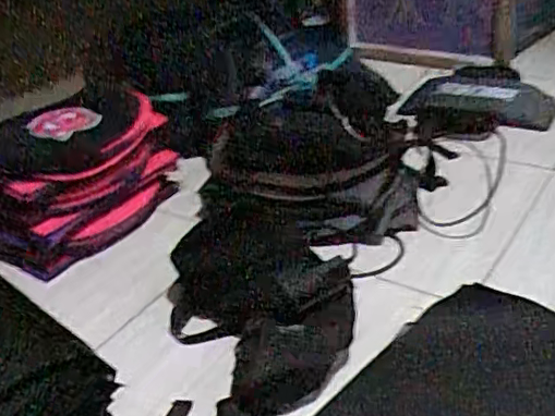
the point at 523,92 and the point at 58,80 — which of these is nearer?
the point at 58,80

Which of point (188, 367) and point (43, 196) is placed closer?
point (188, 367)

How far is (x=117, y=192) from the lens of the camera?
3.658ft

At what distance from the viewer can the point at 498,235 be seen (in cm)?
99.0

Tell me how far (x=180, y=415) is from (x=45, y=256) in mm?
437

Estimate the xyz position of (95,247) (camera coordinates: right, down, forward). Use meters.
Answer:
(-0.310, 0.068, 1.074)

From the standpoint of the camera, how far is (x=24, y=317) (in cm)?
67.7

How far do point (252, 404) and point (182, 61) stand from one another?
81.4 centimetres

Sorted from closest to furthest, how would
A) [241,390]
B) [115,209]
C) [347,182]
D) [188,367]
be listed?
[241,390], [188,367], [347,182], [115,209]

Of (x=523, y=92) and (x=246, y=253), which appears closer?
(x=246, y=253)

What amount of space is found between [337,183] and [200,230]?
22.7 centimetres

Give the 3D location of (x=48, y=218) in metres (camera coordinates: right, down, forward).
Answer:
(-0.380, 0.017, 1.048)

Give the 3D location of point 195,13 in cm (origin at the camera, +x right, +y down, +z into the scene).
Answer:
(-16.1, -38.3, 123.7)

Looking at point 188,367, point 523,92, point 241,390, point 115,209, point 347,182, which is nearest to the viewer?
point 241,390

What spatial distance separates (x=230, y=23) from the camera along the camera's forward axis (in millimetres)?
1241

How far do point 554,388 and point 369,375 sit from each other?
0.206 m

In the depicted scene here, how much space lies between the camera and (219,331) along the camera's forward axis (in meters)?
0.857

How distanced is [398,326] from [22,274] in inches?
23.89

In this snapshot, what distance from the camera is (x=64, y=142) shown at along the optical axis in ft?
3.508

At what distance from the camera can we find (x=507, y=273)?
99.3 cm

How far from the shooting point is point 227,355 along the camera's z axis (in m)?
0.839

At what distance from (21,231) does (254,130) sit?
0.471m

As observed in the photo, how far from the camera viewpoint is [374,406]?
2.362 feet
